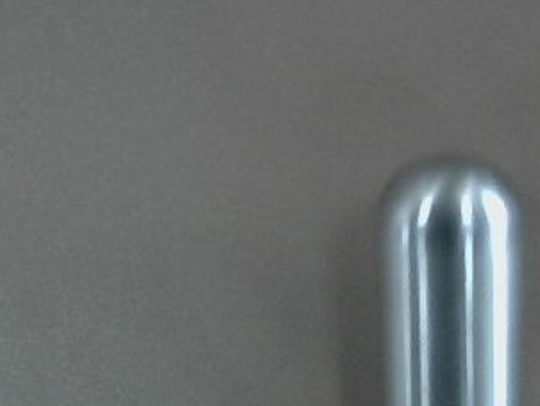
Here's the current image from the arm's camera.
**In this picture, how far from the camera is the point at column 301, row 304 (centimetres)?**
16.5 centimeters

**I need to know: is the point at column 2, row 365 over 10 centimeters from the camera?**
yes

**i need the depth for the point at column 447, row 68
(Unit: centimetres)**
14.6 centimeters

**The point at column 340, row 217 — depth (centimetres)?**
15.8 centimeters

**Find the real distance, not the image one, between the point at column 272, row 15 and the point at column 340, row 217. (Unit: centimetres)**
3.9 centimeters

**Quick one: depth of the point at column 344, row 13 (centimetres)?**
14.8 centimeters

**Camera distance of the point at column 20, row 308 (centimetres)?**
18.1 centimeters

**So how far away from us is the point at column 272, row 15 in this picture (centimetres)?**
15.1 centimeters

